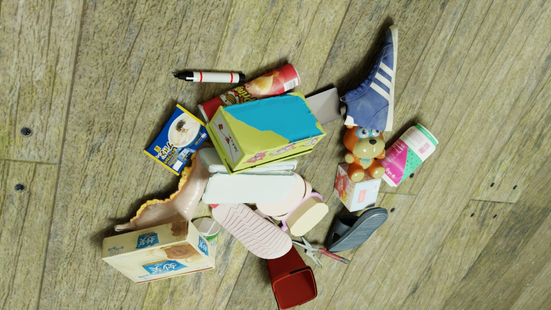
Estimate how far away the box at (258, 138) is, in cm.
99.2
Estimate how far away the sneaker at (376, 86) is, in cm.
109.3
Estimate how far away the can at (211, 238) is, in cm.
118.4
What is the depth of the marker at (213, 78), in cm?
96.2
